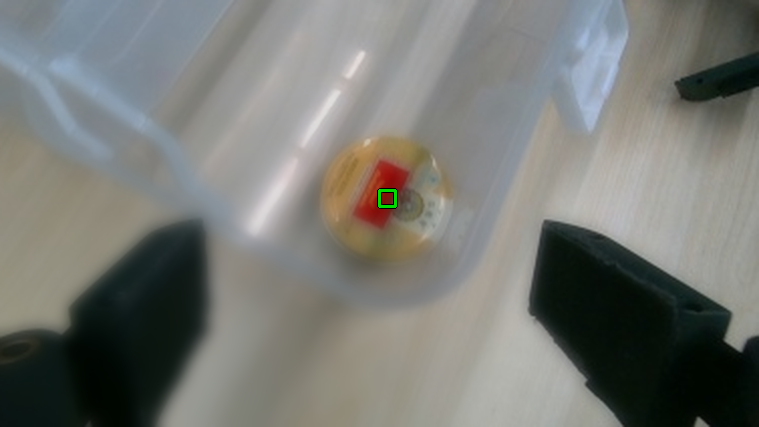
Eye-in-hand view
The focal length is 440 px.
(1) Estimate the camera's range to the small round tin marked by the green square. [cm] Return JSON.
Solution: {"estimate_cm": 23}
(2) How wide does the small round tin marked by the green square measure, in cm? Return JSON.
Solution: {"estimate_cm": 7}
